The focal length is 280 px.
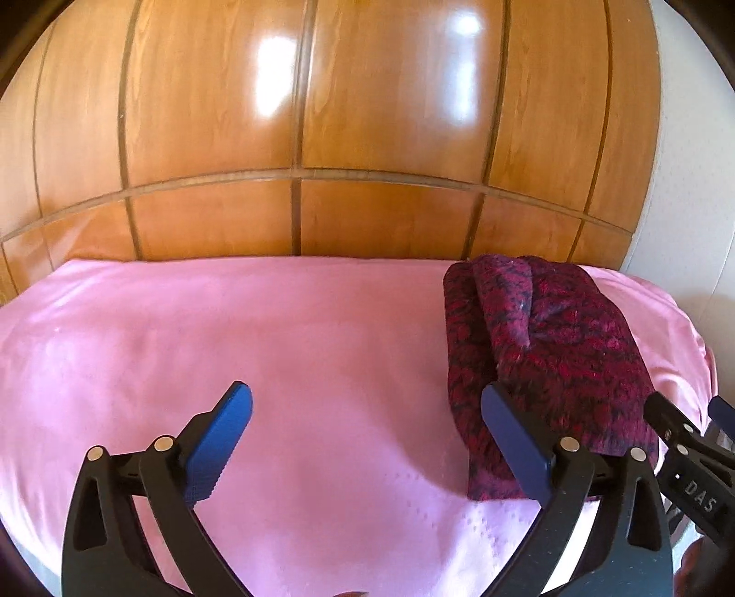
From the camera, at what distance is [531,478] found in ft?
0.20

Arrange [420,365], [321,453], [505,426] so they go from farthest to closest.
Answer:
[420,365] → [321,453] → [505,426]

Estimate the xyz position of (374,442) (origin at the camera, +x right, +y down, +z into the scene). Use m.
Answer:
(0.005, 0.117, 0.218)

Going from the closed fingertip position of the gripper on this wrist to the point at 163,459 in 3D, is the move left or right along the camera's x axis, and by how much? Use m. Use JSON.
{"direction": "left", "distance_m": 0.057}

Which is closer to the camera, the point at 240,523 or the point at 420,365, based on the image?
the point at 240,523

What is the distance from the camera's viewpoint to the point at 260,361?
27.6cm

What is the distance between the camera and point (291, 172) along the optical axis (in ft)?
1.39

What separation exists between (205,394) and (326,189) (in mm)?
368

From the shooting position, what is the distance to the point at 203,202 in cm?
41.4

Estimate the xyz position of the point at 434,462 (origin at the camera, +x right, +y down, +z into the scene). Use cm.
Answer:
(5.5, 13.3, 20.7)

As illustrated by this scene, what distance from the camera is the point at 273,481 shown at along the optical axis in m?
0.18

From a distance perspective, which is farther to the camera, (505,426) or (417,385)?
(417,385)

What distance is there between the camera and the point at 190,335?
0.29 meters

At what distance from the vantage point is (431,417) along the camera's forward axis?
0.799 ft

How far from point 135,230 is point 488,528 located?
2.238 ft

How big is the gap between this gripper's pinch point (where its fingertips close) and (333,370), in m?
0.16

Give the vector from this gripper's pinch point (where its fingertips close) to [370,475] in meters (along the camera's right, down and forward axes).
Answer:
(0.001, 0.101, 0.063)

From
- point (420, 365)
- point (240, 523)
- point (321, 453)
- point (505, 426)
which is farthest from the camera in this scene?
point (420, 365)

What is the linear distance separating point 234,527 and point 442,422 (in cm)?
20.0

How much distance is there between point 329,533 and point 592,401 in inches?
7.89

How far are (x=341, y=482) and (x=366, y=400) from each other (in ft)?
0.28

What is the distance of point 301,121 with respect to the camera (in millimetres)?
375

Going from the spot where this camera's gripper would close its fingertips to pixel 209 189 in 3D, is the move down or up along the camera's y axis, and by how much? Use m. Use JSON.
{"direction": "up", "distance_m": 0.229}

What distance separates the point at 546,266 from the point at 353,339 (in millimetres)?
239

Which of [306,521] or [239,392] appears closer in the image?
[239,392]

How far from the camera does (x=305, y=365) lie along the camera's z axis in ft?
0.92

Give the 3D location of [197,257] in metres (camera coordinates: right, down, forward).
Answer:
(-0.329, -0.088, 0.469)
